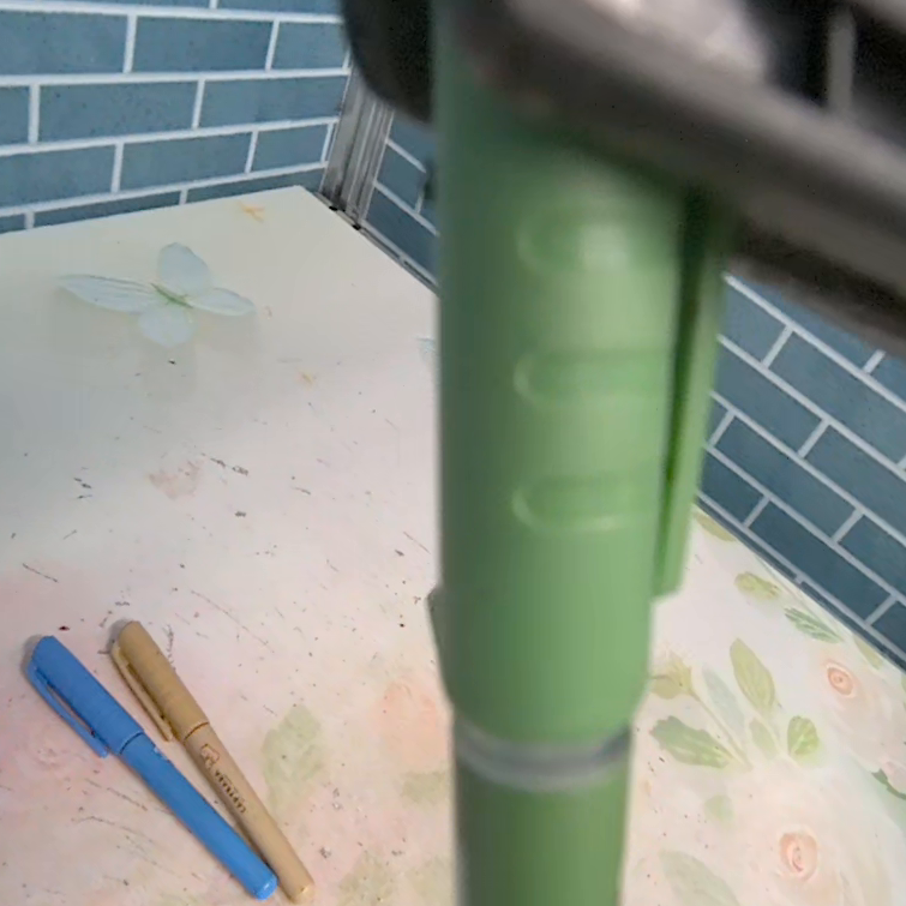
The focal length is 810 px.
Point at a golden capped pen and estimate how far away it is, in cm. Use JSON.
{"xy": [217, 765], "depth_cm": 33.1}
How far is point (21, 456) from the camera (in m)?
0.402
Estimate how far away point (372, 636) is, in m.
0.417
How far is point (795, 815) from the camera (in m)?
0.453
